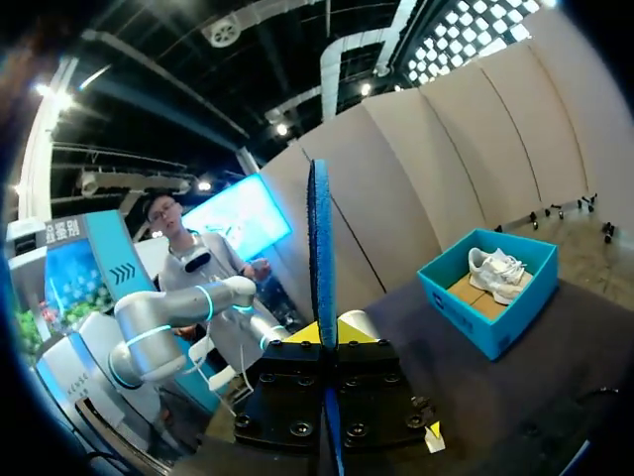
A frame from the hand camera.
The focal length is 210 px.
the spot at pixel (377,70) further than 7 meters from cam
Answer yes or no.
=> No
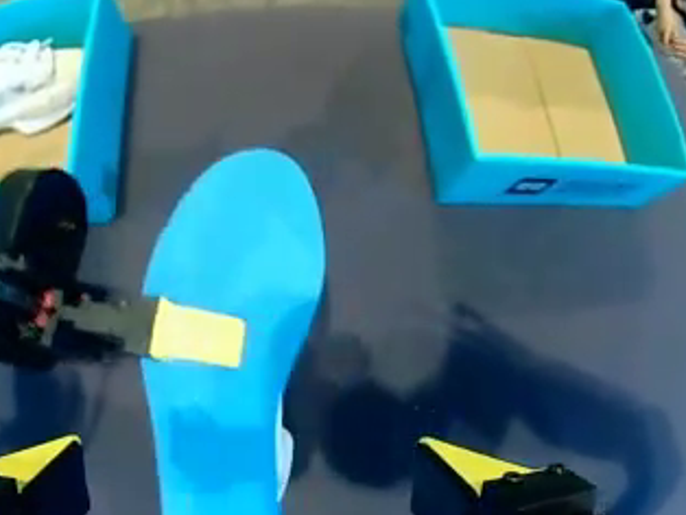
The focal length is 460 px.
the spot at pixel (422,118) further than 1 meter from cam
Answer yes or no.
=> No
